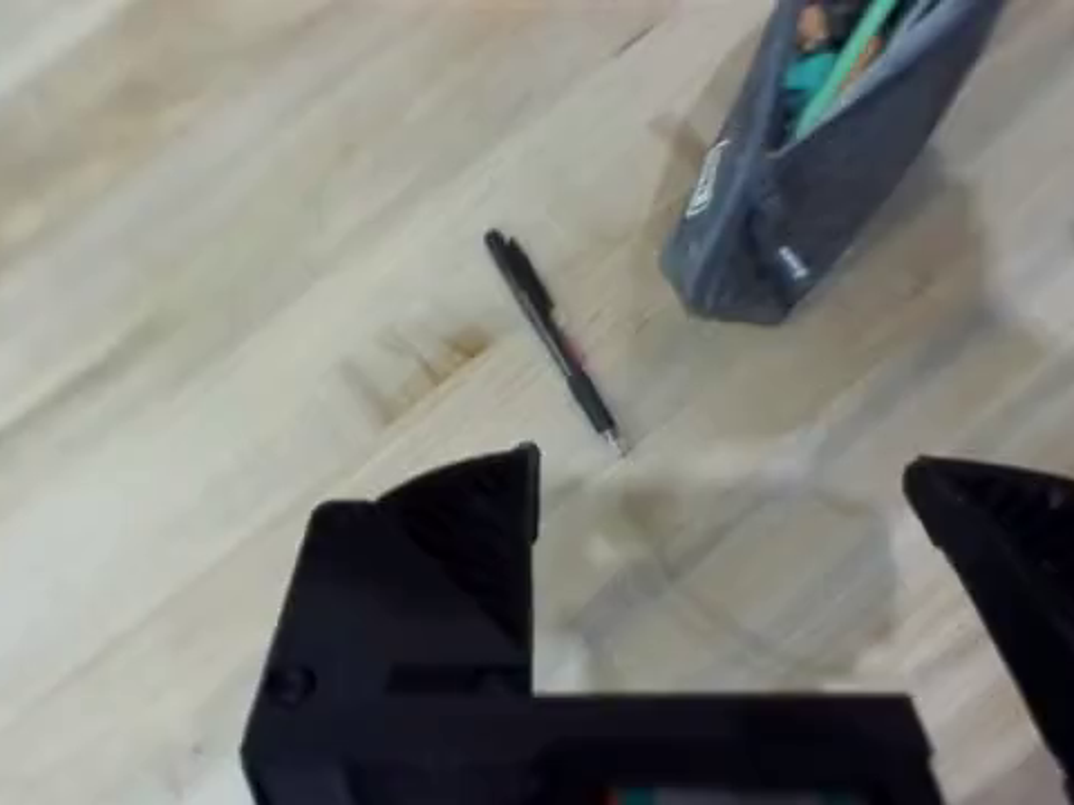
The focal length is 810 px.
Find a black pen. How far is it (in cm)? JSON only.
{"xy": [509, 256], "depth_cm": 44.4}
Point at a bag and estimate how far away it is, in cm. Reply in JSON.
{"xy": [797, 182], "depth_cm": 35.5}
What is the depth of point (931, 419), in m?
0.42
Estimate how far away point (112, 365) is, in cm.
45.3
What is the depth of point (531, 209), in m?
0.45
